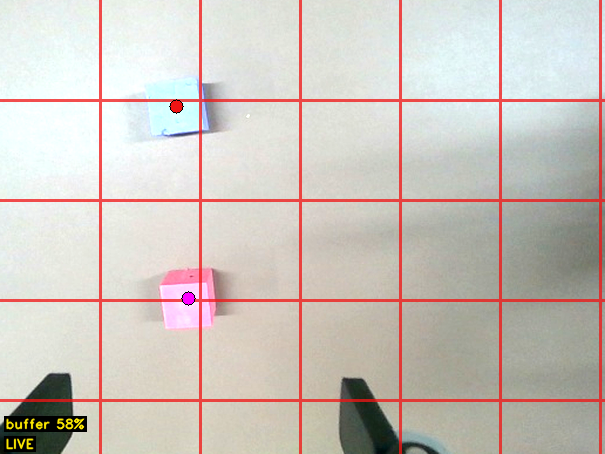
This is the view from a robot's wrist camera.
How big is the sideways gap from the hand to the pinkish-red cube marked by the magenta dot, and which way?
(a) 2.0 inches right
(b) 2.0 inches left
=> (b) 2.0 inches left
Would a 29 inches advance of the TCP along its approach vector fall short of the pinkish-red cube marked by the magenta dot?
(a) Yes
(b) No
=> (b) No
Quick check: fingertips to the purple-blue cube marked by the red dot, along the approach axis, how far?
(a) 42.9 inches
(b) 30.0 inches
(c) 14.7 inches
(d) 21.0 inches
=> (c) 14.7 inches
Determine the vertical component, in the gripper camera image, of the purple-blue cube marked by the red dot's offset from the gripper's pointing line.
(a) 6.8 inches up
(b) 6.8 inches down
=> (a) 6.8 inches up
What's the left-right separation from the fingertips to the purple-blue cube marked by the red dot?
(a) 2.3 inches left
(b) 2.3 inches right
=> (a) 2.3 inches left
